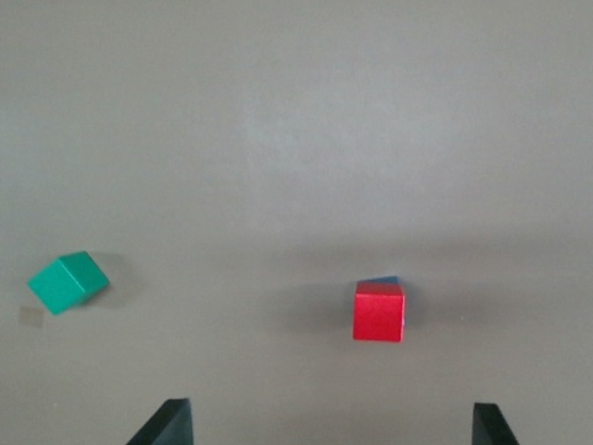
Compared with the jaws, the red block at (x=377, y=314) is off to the right.
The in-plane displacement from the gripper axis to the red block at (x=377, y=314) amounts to 2.3 centimetres to the right and 5.2 centimetres down.
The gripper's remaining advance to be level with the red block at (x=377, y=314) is 30.7 centimetres.
